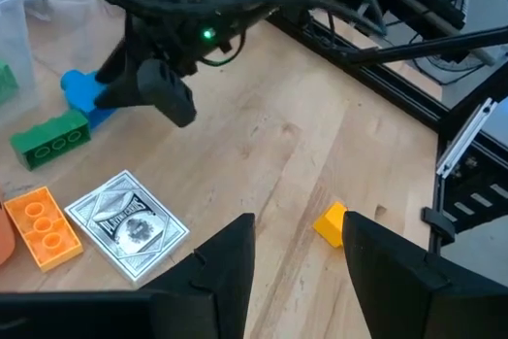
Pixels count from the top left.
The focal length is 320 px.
Measuring how far the yellow block located at (x=329, y=223) is from the orange brick located at (x=34, y=211), with the tape's end hooked on the yellow block located at (x=329, y=223), which way does the tape run across the photo: right or left?
a) left
b) right
a)
To tow the orange brick located at (x=34, y=211) toward the nearer side edge of the picture, do you pull it left?
a) yes
b) no
a)
Suppose the camera faces due south. Is the yellow block located at (x=329, y=223) on the west or east side of the green block located at (x=55, y=136)?
a) east
b) west
b)
